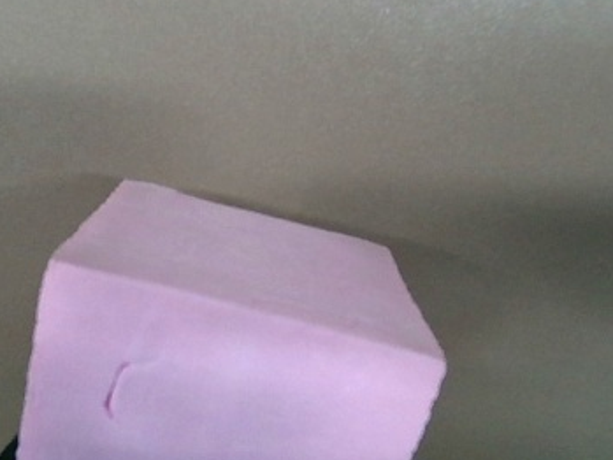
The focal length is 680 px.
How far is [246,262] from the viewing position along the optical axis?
0.131 m

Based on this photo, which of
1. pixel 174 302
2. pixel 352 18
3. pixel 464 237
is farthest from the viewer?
pixel 464 237

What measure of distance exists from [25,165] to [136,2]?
5.1 cm

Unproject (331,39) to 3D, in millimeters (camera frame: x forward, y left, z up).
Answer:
(174, -6, 49)

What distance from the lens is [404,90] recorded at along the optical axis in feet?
0.591

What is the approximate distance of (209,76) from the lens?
172 mm

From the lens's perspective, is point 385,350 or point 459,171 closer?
point 385,350

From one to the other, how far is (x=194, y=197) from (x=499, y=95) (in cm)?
8.6

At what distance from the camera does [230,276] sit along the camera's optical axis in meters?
0.119

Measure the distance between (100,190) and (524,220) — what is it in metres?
0.116

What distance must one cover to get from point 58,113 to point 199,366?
93mm

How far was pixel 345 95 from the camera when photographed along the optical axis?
0.179 meters

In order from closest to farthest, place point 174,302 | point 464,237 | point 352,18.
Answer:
point 174,302
point 352,18
point 464,237

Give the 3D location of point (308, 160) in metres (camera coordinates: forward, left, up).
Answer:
(0.182, 0.000, 0.019)

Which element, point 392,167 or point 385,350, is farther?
point 392,167

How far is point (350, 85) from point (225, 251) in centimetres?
6.8

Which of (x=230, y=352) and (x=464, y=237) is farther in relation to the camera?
(x=464, y=237)

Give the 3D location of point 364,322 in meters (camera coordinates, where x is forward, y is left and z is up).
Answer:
(0.116, -0.009, -0.015)

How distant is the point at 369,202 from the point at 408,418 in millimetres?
84

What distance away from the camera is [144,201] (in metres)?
0.156

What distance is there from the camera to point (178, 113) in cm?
17.4

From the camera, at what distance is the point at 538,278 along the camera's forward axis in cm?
20.0

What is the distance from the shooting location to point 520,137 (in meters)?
0.188
